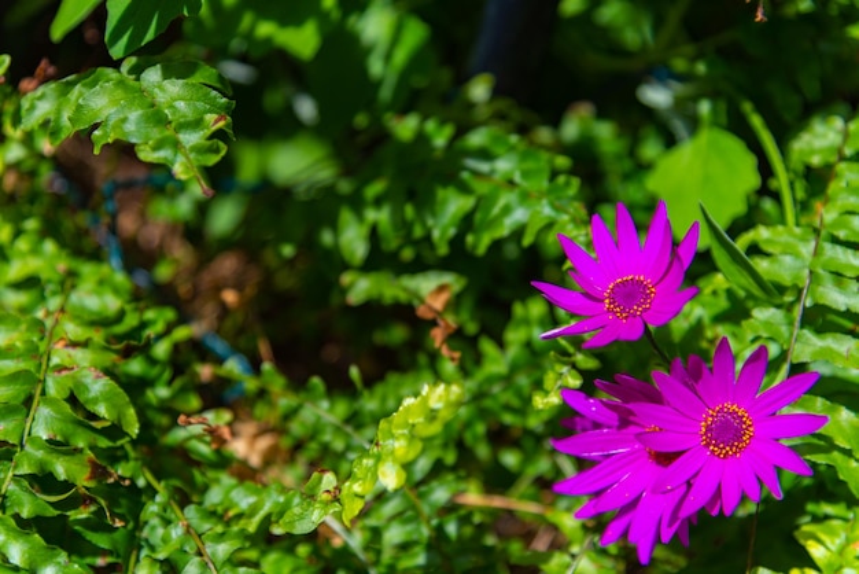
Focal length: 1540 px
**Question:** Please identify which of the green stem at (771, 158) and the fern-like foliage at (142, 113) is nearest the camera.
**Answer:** The fern-like foliage

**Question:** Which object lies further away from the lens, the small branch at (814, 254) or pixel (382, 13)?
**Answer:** Pixel (382, 13)

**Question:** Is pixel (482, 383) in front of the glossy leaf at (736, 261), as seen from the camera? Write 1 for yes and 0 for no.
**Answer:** 0

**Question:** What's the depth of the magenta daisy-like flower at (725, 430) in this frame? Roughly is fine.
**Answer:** 499 mm

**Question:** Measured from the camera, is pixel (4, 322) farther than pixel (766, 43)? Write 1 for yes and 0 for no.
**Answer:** 0

